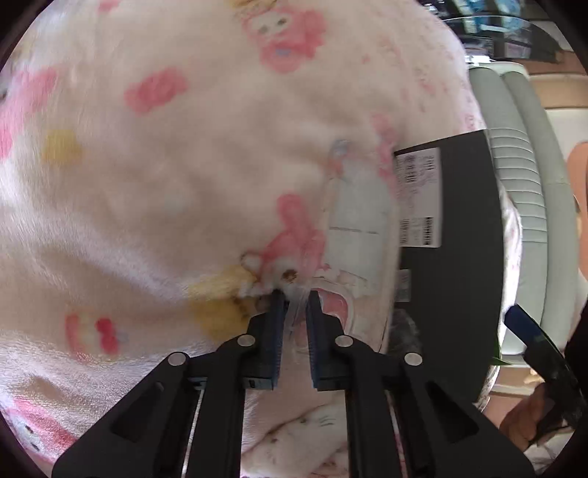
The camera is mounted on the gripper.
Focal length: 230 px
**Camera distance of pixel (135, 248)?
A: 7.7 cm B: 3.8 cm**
A

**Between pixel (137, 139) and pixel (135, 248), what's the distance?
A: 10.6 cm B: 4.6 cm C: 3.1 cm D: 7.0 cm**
B

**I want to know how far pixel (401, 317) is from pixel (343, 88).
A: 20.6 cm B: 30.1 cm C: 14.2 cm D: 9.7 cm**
A

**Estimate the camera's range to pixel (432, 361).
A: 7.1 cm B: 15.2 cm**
B

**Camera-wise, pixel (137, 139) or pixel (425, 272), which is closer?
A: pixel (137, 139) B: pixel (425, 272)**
A

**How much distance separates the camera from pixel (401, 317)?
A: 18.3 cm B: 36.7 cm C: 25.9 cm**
A

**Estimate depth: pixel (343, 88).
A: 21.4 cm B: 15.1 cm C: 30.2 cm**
B

